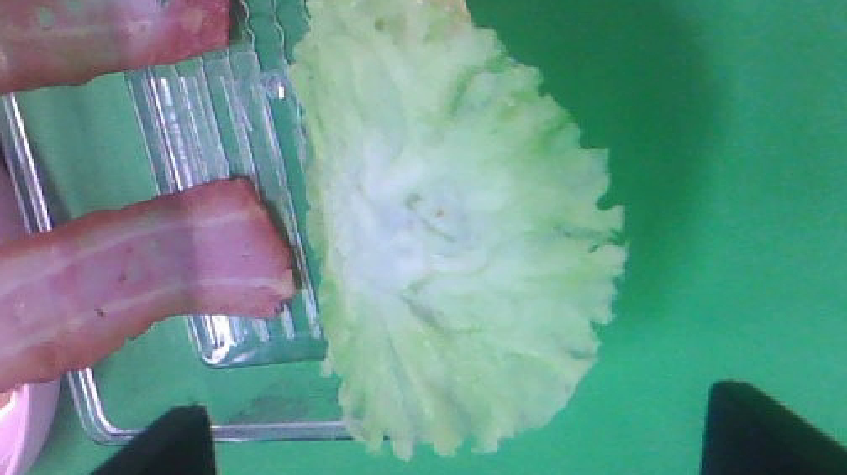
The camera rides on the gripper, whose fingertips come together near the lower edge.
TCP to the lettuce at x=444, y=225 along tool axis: 90 mm.
